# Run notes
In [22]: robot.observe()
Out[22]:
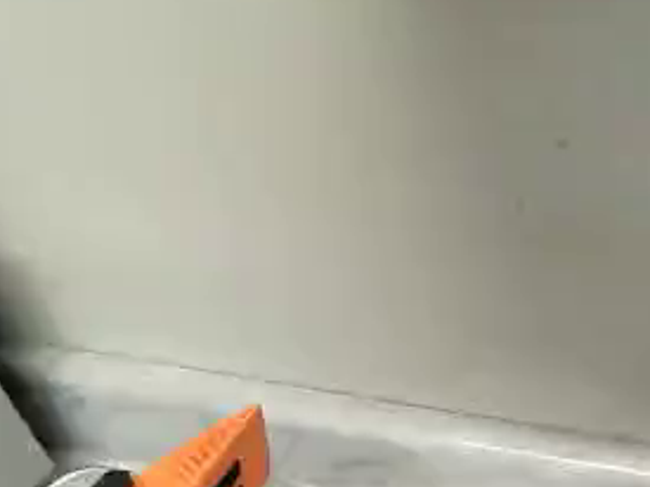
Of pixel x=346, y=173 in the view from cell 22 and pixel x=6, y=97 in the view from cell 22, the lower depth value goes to pixel x=346, y=173 in the view from cell 22.
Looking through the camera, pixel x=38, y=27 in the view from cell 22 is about 36 cm away.
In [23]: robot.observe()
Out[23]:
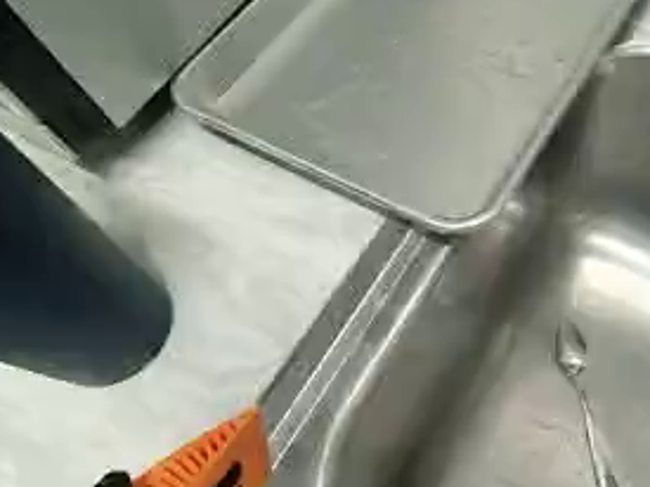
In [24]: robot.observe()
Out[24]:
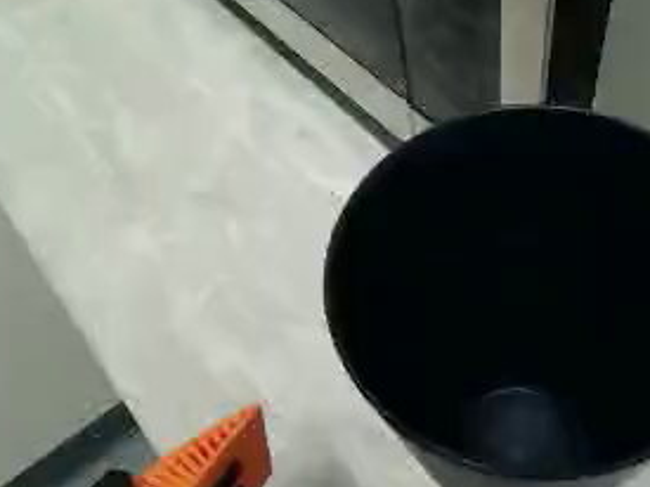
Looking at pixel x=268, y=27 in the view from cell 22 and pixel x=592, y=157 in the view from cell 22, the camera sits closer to pixel x=592, y=157 in the view from cell 22.
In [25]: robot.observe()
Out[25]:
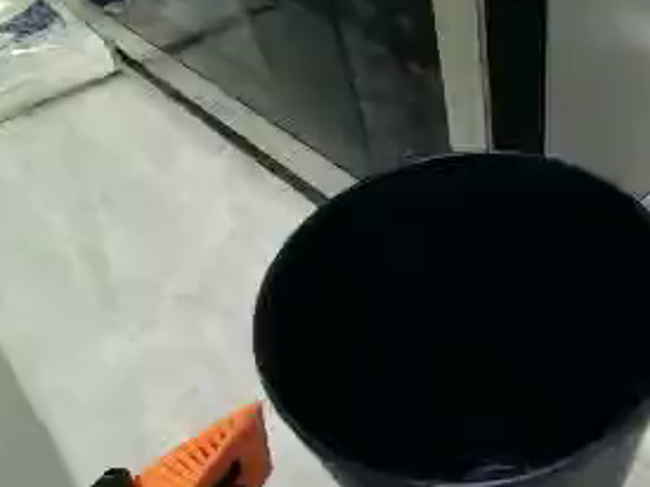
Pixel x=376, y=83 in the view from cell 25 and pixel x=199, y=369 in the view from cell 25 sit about 19 cm from each other.
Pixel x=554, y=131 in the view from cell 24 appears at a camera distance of 13 cm.
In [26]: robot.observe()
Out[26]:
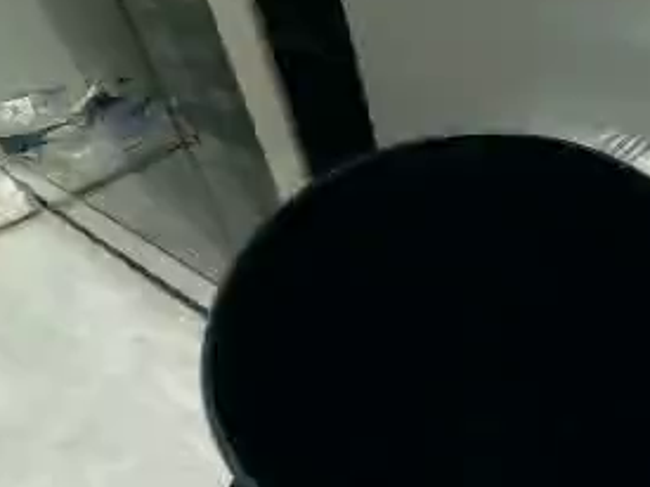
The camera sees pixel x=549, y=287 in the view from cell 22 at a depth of 30 cm.
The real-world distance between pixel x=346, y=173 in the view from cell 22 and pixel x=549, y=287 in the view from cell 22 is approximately 13 cm.
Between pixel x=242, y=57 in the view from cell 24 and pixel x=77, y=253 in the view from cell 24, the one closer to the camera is pixel x=77, y=253 in the view from cell 24.
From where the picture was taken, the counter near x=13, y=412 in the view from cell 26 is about 40 cm away.
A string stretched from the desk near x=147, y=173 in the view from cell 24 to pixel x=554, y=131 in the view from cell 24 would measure 31 cm.
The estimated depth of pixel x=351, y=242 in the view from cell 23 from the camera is 35 cm.
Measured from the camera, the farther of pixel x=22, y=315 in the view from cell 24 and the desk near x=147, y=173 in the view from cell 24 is pixel x=22, y=315 in the view from cell 24.
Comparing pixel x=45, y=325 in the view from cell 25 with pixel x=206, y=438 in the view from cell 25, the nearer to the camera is pixel x=206, y=438 in the view from cell 25.
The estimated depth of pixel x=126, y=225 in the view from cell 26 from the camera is 42 cm.
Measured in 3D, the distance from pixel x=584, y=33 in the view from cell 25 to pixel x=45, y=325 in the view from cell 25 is 35 cm.
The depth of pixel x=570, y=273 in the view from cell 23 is 49 cm.
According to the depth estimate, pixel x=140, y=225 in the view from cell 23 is 39 cm from the camera.
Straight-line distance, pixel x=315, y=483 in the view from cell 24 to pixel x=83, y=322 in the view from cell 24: 16 cm.
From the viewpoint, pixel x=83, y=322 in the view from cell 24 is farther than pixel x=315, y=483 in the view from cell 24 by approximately 8 cm.
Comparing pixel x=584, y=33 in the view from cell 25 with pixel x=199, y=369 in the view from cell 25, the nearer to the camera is pixel x=584, y=33 in the view from cell 25.
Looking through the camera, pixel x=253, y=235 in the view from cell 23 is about 37 cm away.
